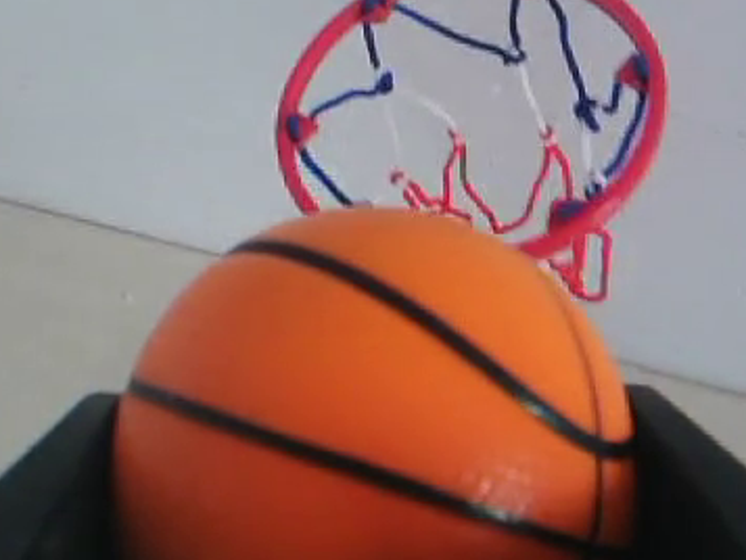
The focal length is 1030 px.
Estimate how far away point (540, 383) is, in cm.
9.5
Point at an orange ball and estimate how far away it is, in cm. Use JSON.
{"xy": [377, 469], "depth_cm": 8.9}
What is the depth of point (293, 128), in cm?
26.7
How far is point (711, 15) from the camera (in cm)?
29.6
